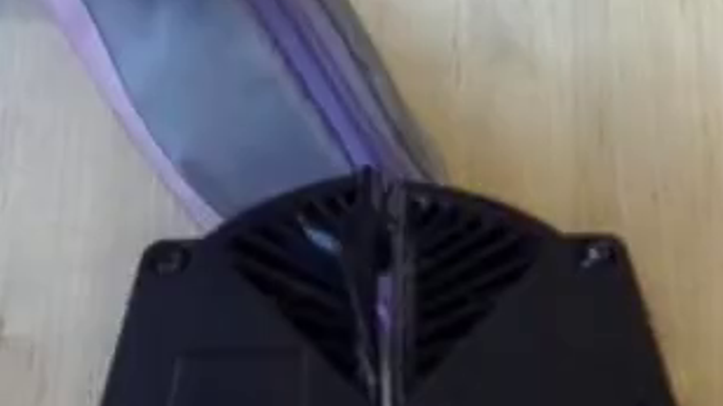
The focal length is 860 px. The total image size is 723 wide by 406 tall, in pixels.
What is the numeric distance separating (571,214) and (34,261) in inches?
8.04

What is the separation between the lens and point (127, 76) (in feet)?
0.93

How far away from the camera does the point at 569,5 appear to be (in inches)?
14.31

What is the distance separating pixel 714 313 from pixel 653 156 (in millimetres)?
68

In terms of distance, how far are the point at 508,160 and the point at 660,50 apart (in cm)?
8.8

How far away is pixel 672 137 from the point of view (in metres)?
0.36

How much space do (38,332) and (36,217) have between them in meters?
0.04

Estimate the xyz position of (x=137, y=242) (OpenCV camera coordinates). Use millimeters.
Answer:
(-82, 14, 317)

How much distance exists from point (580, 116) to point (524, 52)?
0.116 ft

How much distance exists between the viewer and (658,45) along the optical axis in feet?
1.20

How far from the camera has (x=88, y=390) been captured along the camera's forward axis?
305 millimetres

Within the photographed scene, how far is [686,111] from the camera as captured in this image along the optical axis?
0.36 meters

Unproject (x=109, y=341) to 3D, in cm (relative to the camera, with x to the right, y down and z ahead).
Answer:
(-8.9, 4.8, 30.9)

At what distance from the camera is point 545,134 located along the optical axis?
0.35 meters

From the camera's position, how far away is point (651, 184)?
1.158 ft

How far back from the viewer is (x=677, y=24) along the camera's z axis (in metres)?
0.37

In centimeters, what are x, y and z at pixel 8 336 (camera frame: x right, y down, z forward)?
(-12.2, 4.6, 30.4)

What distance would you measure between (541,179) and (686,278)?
2.79 inches
